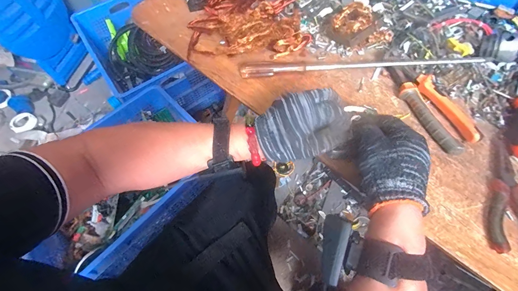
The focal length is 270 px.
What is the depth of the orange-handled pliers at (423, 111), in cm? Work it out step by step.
Edges: (389, 62), (464, 147)
True span across the view ~ 17.9 cm
Apparent span = sqrt((464 - 389)**2 + (147 - 62)**2) = 113 px
Distance = focal length * true span / apparent span = 270 * 17.9 / 113 = 42.8 cm
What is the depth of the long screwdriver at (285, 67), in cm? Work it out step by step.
Edges: (238, 67), (487, 61)
True span across the view ~ 43.1 cm
Apparent span = sqrt((487 - 238)**2 + (67 - 61)**2) = 249 px
Distance = focal length * true span / apparent span = 270 * 43.1 / 249 = 46.7 cm
